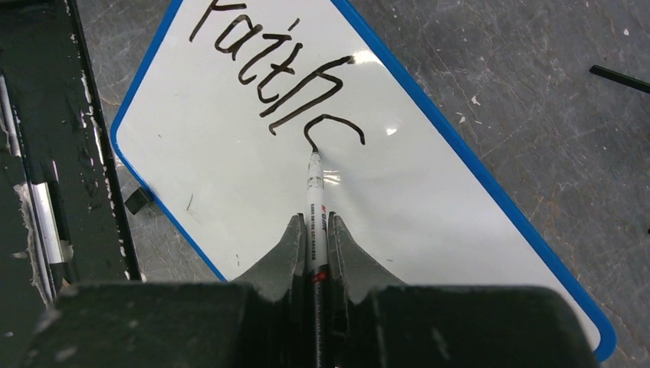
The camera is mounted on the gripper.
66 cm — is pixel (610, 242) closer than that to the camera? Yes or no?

Yes

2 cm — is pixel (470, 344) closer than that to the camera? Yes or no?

No

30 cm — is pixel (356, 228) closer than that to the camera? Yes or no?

Yes

